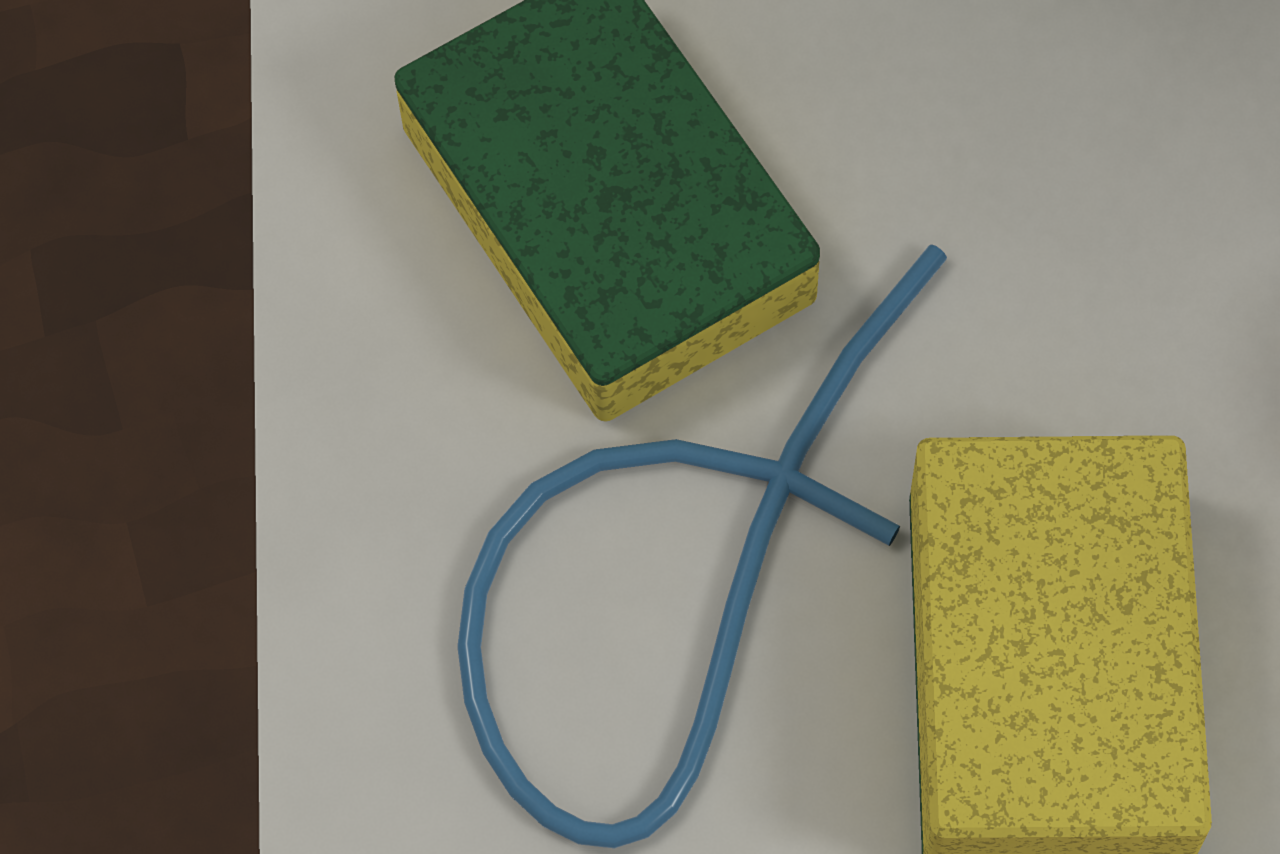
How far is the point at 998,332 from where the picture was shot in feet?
3.06

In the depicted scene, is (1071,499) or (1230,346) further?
(1230,346)

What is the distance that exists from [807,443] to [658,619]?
0.06m

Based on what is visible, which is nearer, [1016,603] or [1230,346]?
[1016,603]

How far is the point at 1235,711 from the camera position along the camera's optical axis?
889 mm

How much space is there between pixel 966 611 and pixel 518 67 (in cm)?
19.9

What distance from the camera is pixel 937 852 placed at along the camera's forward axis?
2.797ft

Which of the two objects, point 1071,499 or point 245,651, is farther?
point 245,651

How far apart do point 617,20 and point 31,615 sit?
859mm

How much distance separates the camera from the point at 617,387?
904 millimetres

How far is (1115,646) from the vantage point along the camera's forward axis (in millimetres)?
855

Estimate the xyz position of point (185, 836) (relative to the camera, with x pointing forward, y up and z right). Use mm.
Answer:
(1667, -202, -224)

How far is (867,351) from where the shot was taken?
36.43 inches

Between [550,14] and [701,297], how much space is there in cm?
9.6

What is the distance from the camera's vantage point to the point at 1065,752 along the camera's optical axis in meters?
0.84

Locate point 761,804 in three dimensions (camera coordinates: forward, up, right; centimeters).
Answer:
(88.1, -9.8, 3.2)

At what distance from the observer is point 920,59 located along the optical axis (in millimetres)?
965
